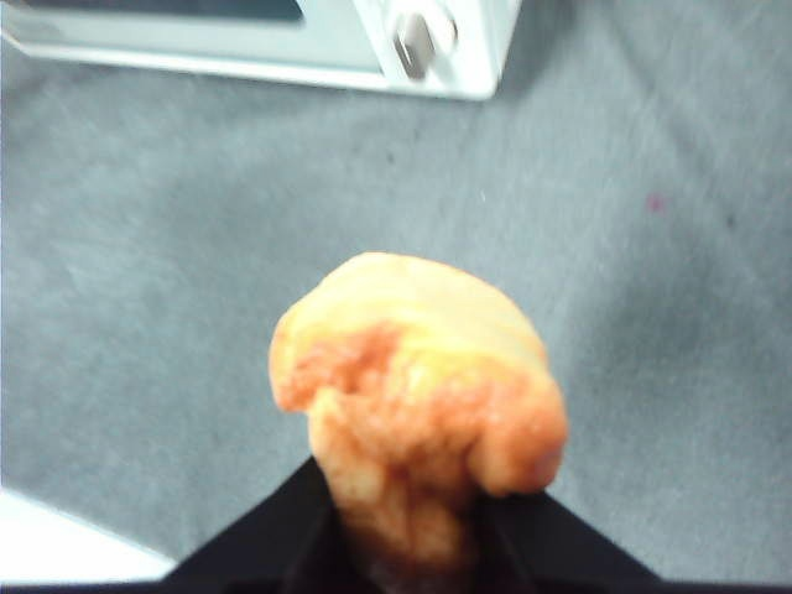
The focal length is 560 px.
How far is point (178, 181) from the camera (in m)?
0.382
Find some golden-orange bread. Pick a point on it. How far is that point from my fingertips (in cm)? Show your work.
Where the fingertips would meet: at (410, 429), depth ≈ 12.3 cm
Golden-orange bread: at (413, 368), depth ≈ 7.9 cm
Forward = object depth − fingertip depth = 7.9 − 12.3 = -4.4 cm
Right of the fingertips ≈ 0.0 cm
Down from the fingertips ≈ -1.9 cm
Total distance = √(forward² + right² + down²) = √((-4.4)² + 0.0² + (-1.9)²) = 4.8 cm
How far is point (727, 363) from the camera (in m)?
0.269
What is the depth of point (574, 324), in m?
0.292
